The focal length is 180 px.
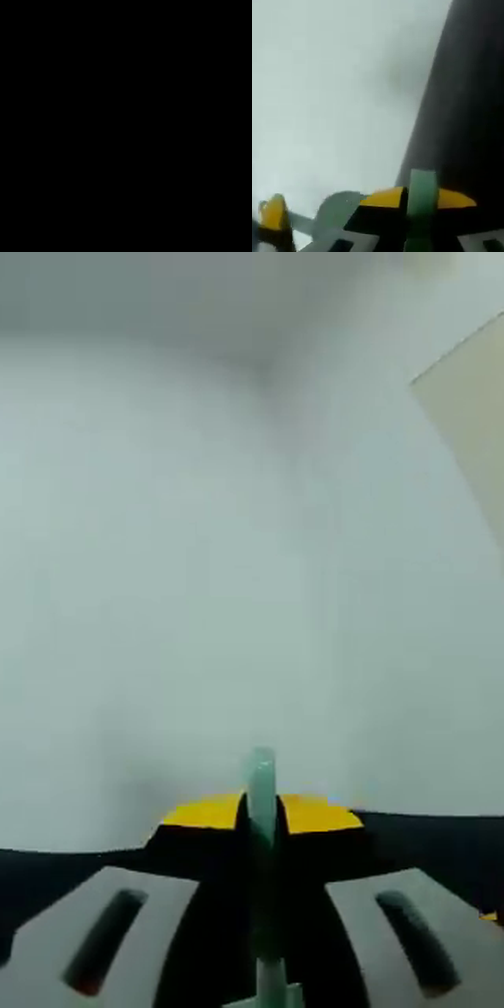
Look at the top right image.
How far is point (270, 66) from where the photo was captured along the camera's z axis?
2.374 feet

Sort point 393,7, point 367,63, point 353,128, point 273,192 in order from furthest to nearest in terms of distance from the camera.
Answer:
point 273,192, point 353,128, point 367,63, point 393,7

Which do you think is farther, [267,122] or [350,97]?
[267,122]

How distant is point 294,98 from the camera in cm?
77.3

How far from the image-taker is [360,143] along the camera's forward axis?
2.685 feet

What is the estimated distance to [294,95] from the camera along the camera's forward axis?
0.767 m

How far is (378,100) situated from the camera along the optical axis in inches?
27.69

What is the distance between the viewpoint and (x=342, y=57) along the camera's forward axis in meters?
0.644

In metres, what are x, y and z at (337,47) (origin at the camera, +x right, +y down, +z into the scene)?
(-0.165, -0.291, 0.629)

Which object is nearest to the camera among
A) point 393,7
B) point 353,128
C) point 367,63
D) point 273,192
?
point 393,7

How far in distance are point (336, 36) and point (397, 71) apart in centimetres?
27.0

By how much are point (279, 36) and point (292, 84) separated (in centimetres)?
23.1

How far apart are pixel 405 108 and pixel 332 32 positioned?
0.414 m

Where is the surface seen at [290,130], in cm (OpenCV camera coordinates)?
(-46.2, 3.5, 86.9)

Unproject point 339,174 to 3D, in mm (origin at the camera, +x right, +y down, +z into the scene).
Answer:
(-218, 266, 946)

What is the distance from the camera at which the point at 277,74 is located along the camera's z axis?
73.5 centimetres

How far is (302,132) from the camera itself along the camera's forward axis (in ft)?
2.807

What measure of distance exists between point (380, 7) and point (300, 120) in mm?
611

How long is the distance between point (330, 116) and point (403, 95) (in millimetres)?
331

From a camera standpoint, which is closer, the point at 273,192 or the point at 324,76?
the point at 324,76

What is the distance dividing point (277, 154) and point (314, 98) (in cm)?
51.7

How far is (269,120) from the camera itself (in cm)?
87.2
